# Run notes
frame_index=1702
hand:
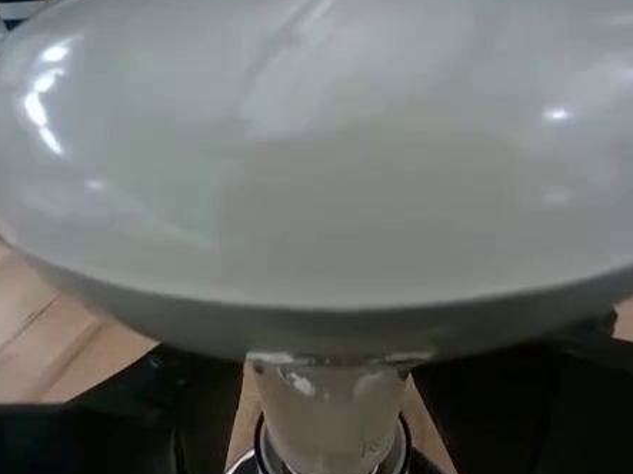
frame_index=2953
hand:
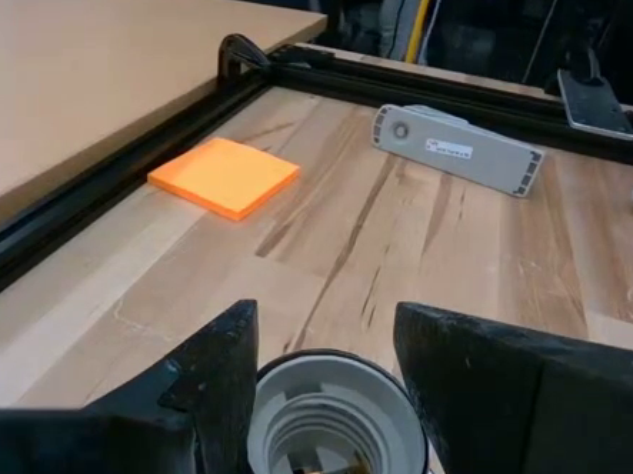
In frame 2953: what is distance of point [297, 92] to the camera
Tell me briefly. 47.3 centimeters from the camera.
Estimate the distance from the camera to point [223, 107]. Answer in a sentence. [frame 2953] Point [223, 107] sits about 38.9 centimeters away.
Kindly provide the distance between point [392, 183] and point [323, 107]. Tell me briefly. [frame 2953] Estimated: 13.9 centimeters.
